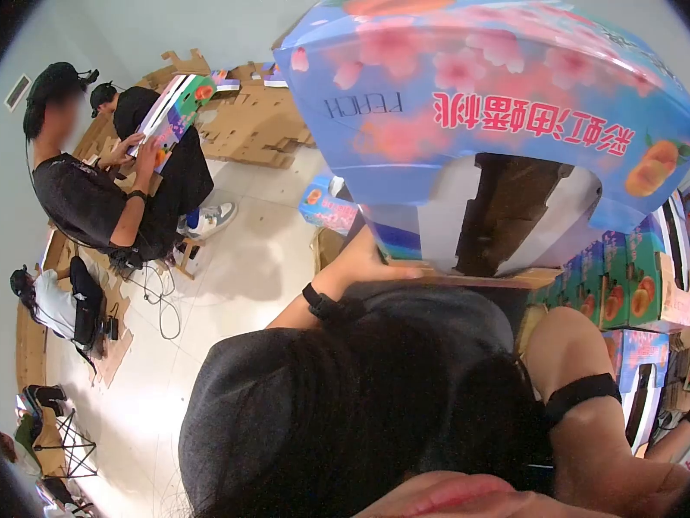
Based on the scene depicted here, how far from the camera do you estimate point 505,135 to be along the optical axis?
0.333 feet

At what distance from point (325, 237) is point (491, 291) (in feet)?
1.12

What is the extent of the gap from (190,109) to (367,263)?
35.85 inches

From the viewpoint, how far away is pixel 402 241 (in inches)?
10.87

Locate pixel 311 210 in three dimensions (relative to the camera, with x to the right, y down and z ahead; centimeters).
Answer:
(-10.1, -14.7, 79.0)

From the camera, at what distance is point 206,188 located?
1050mm

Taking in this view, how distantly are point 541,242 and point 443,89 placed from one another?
200 mm

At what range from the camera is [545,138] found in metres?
0.09

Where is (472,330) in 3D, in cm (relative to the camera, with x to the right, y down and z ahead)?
(20.7, 11.7, 38.5)

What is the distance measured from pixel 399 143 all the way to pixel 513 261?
22.8cm

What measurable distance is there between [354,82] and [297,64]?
0.03 m

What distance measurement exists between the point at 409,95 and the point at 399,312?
34.0cm

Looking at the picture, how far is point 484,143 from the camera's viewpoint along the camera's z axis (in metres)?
0.11

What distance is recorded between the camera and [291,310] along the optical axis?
1.273ft

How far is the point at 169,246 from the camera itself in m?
0.85

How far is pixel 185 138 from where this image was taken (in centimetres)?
79.9

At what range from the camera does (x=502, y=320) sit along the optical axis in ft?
1.30

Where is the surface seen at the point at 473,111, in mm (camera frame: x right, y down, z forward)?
(58, -67, 96)
